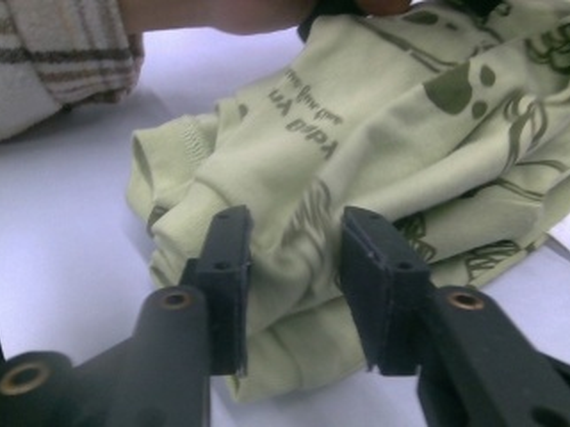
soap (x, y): not in this picture
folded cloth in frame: yes
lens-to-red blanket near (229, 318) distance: no red blanket visible
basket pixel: not in frame
